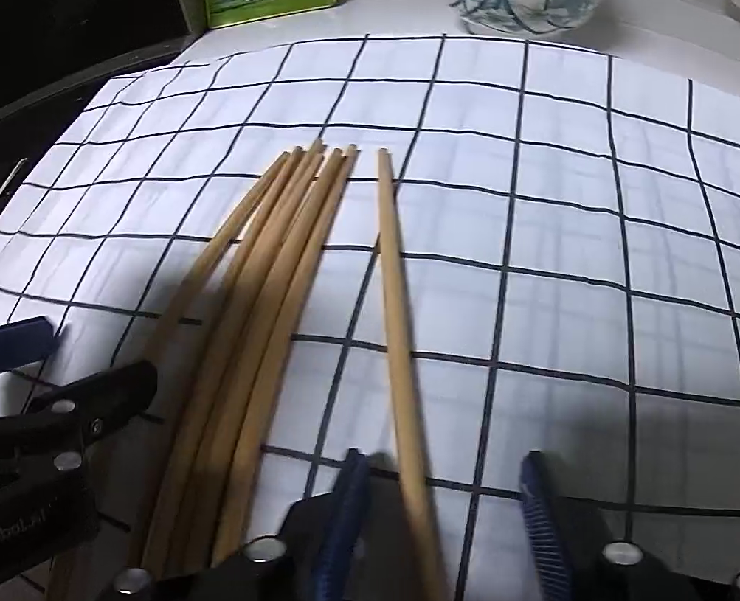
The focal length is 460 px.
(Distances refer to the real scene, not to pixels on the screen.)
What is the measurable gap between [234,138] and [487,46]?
0.482 feet

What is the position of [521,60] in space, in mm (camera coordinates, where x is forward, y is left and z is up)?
(217, -77, 136)

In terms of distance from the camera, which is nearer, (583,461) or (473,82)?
(583,461)

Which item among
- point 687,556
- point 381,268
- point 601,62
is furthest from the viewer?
point 601,62

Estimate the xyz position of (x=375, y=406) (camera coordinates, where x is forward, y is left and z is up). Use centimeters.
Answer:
(13.5, -0.2, -3.2)

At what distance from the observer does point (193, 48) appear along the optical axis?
345mm

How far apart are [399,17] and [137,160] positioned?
22.5 cm

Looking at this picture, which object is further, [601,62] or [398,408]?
[601,62]

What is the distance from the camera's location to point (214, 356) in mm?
151

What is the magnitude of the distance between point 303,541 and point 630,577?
6.1cm

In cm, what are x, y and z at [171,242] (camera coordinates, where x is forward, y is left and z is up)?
(19.1, 9.0, 2.8)

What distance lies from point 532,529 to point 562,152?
0.167m

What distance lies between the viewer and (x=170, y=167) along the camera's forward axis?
0.225m

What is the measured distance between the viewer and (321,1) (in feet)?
1.119

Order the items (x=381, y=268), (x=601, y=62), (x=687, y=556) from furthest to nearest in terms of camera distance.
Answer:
(x=601, y=62)
(x=381, y=268)
(x=687, y=556)

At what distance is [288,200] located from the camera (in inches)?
7.46

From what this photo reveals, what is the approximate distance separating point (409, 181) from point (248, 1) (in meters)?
0.305

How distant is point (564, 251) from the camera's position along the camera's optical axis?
15.9cm

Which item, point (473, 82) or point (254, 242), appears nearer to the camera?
point (254, 242)

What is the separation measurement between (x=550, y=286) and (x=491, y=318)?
2.6 cm

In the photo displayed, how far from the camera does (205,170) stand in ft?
0.709

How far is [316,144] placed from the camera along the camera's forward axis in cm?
20.8

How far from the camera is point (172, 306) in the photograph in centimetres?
17.0
